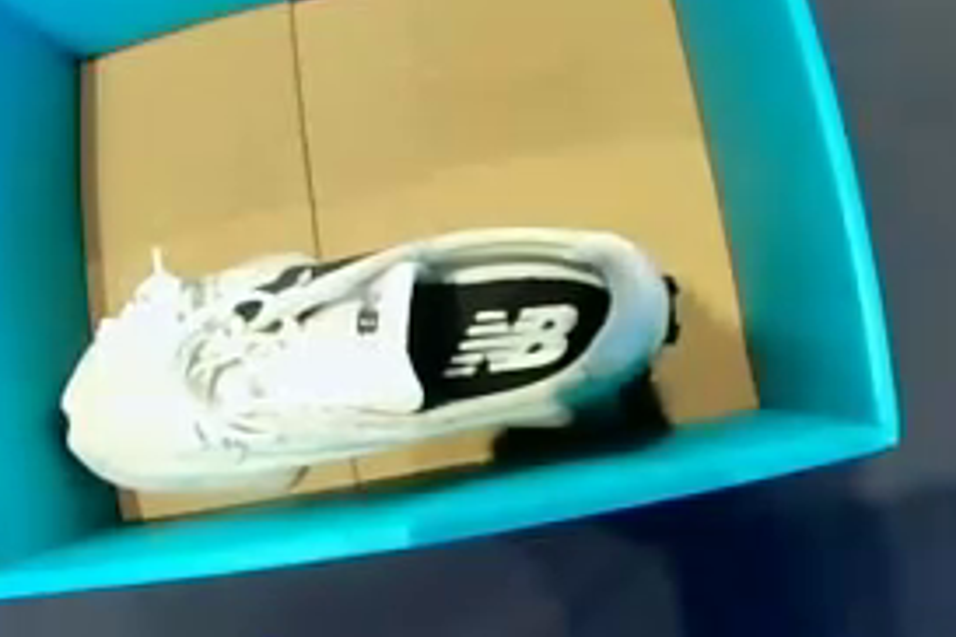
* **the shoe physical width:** 7.2cm
